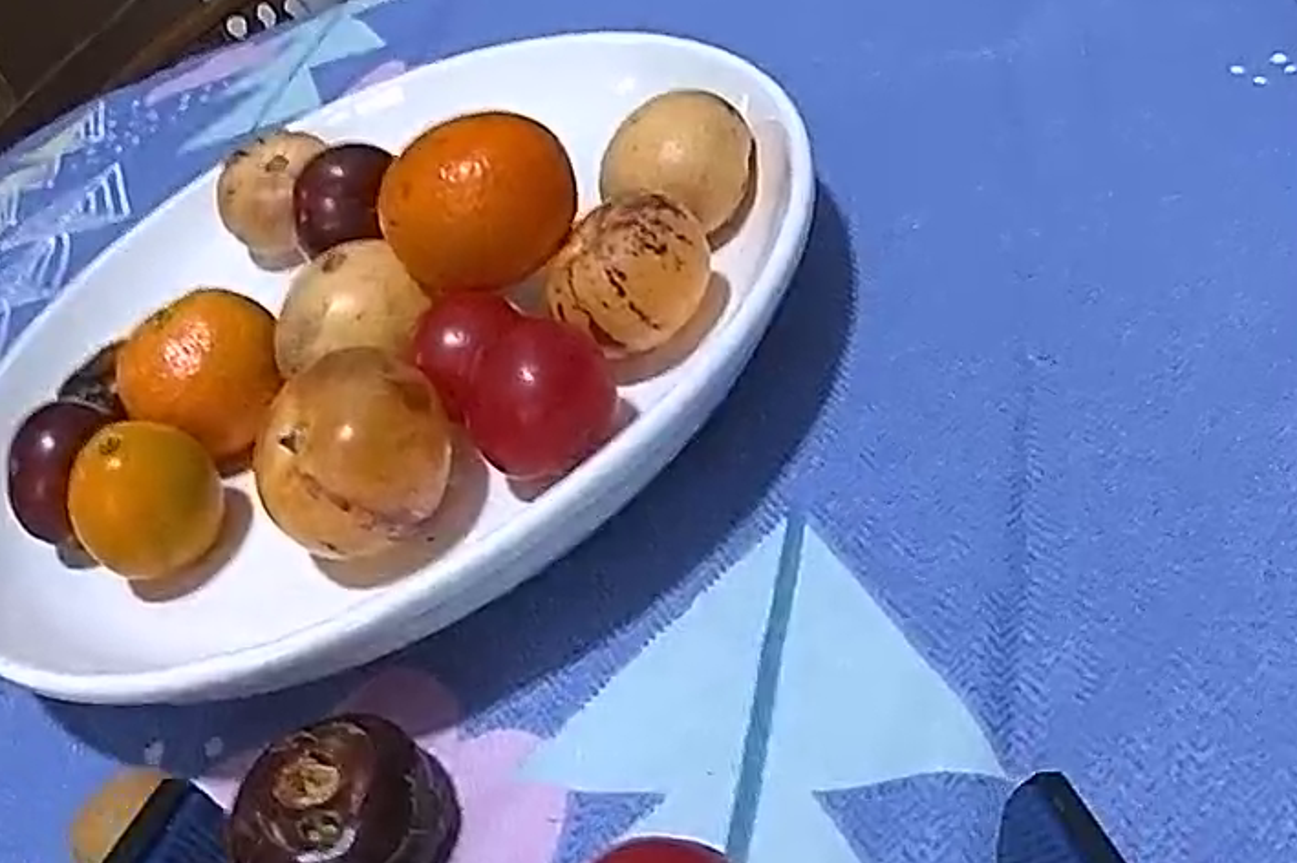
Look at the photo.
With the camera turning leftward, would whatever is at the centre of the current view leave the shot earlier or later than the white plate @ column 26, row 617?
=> Earlier
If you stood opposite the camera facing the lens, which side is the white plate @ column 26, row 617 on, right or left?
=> Right
